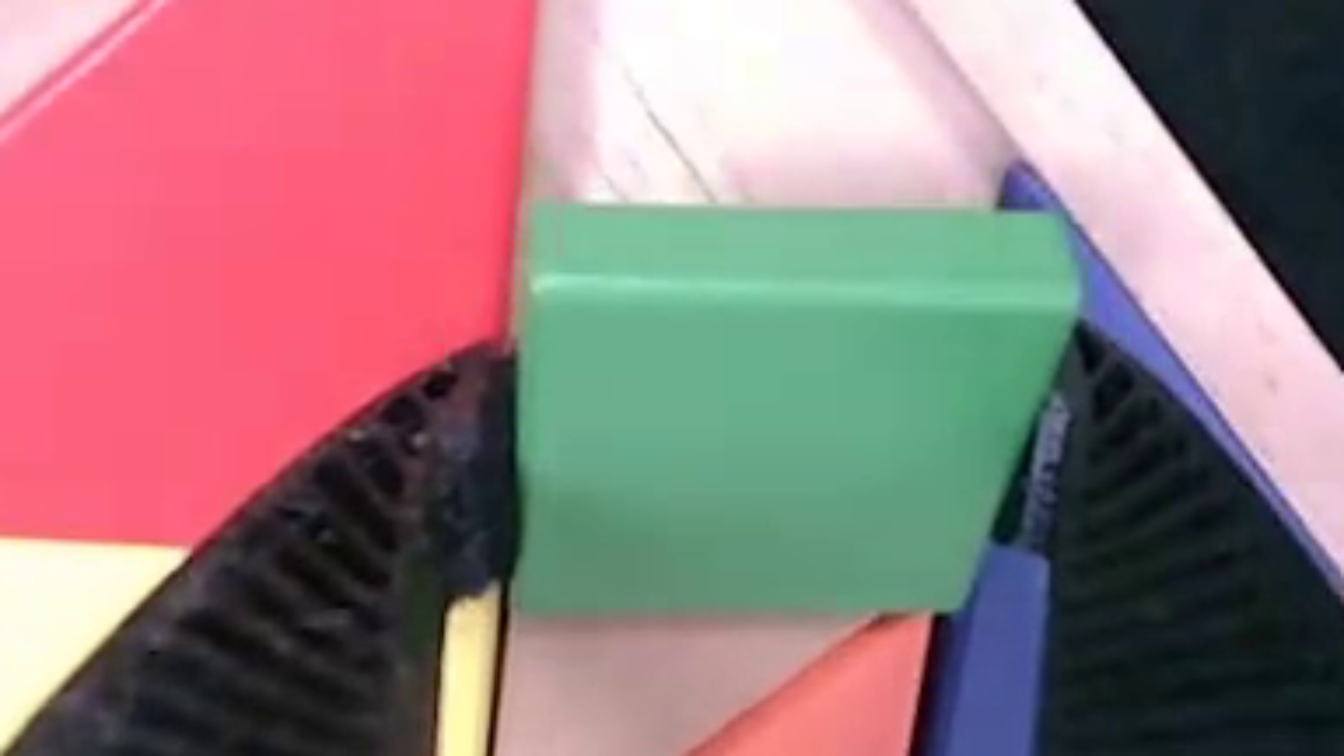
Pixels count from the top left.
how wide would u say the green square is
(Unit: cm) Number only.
3.8
